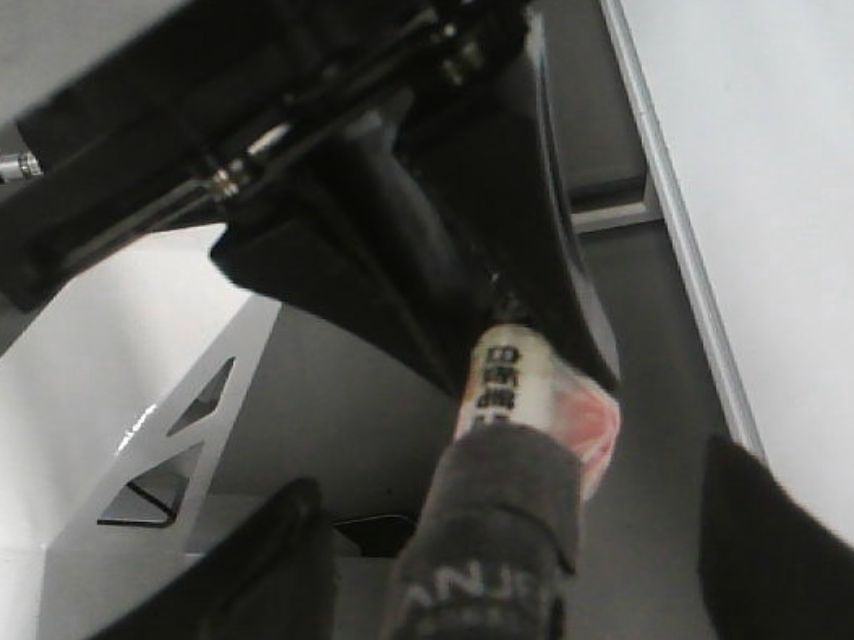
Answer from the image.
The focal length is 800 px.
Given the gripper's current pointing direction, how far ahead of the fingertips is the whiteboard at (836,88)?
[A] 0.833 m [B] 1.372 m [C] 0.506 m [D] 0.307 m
D
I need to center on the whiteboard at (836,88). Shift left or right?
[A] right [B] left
A
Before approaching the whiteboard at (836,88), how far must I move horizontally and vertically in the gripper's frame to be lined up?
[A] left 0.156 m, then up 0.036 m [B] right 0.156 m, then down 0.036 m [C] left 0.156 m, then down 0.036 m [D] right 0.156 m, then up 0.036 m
D
